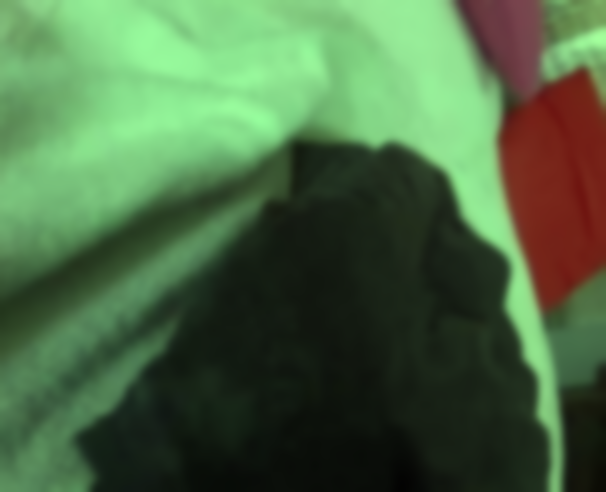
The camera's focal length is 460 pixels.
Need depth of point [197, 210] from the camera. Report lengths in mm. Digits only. 161
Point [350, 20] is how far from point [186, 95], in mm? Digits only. 256
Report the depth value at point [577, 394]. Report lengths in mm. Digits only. 1078
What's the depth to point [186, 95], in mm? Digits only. 161
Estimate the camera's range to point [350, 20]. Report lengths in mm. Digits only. 360
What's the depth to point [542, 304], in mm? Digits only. 822
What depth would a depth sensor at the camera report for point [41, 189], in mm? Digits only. 109
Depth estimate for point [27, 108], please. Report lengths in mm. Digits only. 112
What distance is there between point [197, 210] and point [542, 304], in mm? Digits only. 847
